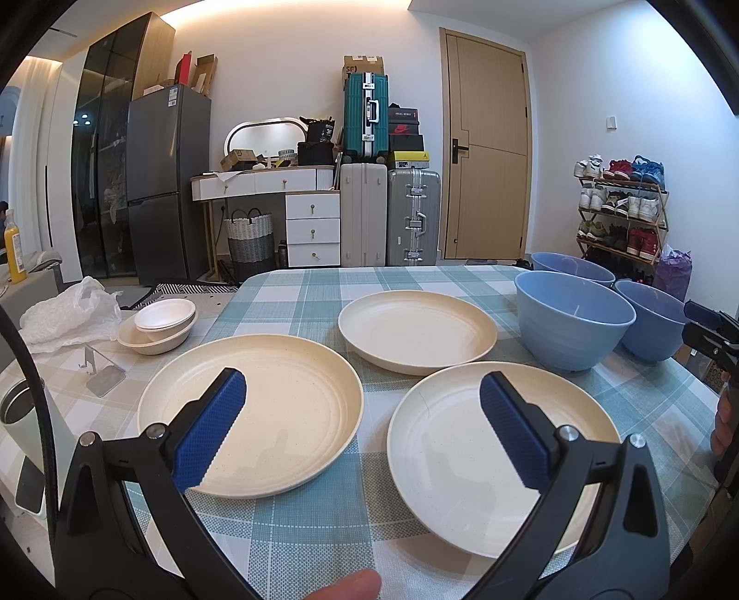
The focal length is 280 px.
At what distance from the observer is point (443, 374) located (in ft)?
0.90

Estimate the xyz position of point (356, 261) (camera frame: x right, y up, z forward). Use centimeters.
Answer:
(-4.7, 20.2, 222.0)

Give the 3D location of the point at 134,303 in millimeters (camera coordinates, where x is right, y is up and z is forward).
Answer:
(-1827, -130, 1727)

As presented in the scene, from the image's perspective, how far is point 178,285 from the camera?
6.533ft

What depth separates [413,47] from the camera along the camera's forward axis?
6.613 ft

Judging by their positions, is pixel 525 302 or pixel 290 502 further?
pixel 525 302

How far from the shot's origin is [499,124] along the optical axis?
2388 millimetres

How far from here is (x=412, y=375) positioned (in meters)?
0.33

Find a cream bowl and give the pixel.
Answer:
(160,323)

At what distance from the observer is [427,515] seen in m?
0.14

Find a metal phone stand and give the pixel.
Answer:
[104,374]

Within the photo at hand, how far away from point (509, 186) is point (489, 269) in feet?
8.14

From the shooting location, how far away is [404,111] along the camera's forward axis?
1.97m

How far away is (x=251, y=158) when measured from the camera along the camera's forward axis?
2.02 metres

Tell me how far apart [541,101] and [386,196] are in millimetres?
2309

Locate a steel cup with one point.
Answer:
[19, 406]

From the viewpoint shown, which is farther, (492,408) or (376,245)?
(376,245)

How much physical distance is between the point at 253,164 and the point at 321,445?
222.6 centimetres

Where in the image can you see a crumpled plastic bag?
(65, 314)

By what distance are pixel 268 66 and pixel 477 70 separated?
211.3cm

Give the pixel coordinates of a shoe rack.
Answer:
(624, 208)
